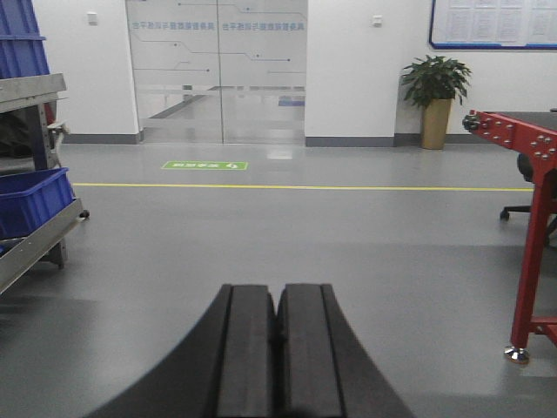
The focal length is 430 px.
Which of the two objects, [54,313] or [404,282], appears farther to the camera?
[404,282]

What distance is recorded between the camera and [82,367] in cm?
144.6

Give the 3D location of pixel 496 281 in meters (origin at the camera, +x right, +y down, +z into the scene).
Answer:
(1.026, 0.411, 1.980)

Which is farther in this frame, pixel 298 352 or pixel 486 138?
pixel 486 138

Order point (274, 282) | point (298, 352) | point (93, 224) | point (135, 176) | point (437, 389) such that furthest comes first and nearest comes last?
1. point (135, 176)
2. point (93, 224)
3. point (274, 282)
4. point (437, 389)
5. point (298, 352)

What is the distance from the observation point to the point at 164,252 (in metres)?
2.23

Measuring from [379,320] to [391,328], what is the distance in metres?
0.06

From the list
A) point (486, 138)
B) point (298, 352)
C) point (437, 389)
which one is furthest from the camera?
point (486, 138)

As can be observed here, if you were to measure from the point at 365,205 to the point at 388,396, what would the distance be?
2878mm

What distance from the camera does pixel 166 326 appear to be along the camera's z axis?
1648mm

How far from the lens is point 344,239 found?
2.38 meters

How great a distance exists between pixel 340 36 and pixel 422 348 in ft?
11.12

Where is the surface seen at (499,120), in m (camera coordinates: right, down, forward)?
(0.870, -0.264, 1.652)

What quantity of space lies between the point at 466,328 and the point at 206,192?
1964 mm

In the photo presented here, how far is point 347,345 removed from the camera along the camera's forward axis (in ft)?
0.31

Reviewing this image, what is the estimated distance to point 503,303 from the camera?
5.953 ft

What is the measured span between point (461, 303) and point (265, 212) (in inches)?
51.19

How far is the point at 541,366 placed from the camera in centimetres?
146.9

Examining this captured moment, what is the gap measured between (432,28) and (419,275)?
10.596 ft

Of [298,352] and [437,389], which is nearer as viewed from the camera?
[298,352]

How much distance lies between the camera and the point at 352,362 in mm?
88

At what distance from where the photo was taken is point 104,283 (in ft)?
6.37

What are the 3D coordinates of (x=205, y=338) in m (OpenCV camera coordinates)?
(-0.014, 0.033, 0.096)
